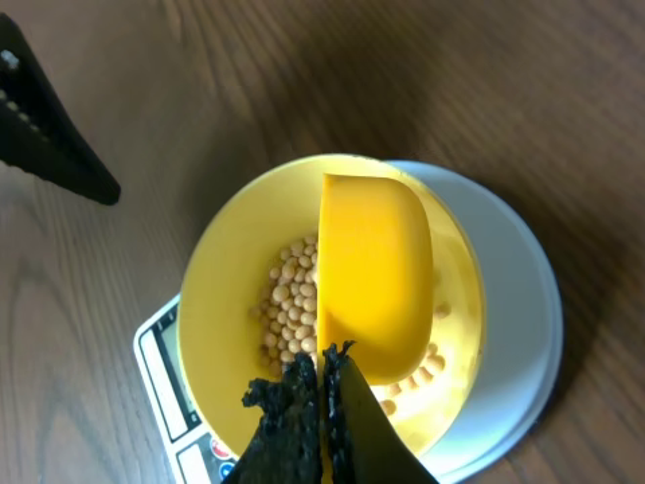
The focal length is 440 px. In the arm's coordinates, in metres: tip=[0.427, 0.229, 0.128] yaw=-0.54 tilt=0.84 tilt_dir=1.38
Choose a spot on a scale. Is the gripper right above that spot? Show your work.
Scale: pixel (519, 367)
Going straight down, the gripper lands at: (388, 399)
Offset right in the image ≈ 0.049 m
Offset up in the image ≈ 0.011 m
Image right, in the arm's axes = (cos(yaw), sin(yaw)) = (cos(-0.54), sin(-0.54)) = (0.858, -0.514)
Image up, in the arm's axes = (-sin(yaw), cos(yaw)) = (0.514, 0.858)
Move = offset right × image right + offset up × image up = 0.049 × (0.858, -0.514) + 0.011 × (0.514, 0.858) = (0.048, -0.016) m
Goal = tip + move = (0.427, 0.229) + (0.048, -0.016) = (0.475, 0.213) m
Distance to move = √(0.048² + (-0.016)²) = 0.051 m
Lined up (within 0.02 m)? 0.051 ≥ 0.02, so no
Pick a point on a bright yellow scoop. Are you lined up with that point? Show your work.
Bright yellow scoop: pixel (375, 291)
Going straight down, the gripper lands at: (388, 399)
Offset right in the image ≈ 0.013 m (measured in the arm's xy plane; from this camera angle, the point appears left of the landing spot)
Offset up in the image ≈ 0.027 m
Image right, in the arm's axes = (cos(yaw), sin(yaw)) = (cos(-0.54), sin(-0.54)) = (0.858, -0.514)
Image up, in the arm's axes = (-sin(yaw), cos(yaw)) = (0.514, 0.858)
Move = offset right × image right + offset up × image up = 0.013 × (0.858, -0.514) + 0.027 × (0.514, 0.858) = (0.025, 0.016) m
Goal = tip + move = (0.427, 0.229) + (0.025, 0.016) = (0.452, 0.245) m
Distance to move = √(0.025² + 0.016²) = 0.030 m
Lined up (within 0.02 m)? 0.030 ≥ 0.02, so no
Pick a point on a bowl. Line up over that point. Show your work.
Bowl: pixel (268, 217)
Going straight down, the gripper lands at: (388, 399)
Offset right in the image ≈ -0.043 m
Offset up in the image ≈ 0.074 m
Image right, in the arm's axes = (cos(yaw), sin(yaw)) = (cos(-0.54), sin(-0.54)) = (0.858, -0.514)
Image up, in the arm's axes = (-sin(yaw), cos(yaw)) = (0.514, 0.858)
Move = offset right × image right + offset up × image up = -0.043 × (0.858, -0.514) + 0.074 × (0.514, 0.858) = (0.001, 0.086) m
Goal = tip + move = (0.427, 0.229) + (0.001, 0.086) = (0.428, 0.315) m
Distance to move = √(0.001² + 0.086²) = 0.086 m
Lined up before the move (within 0.02 m)? 0.086 ≥ 0.02, so no
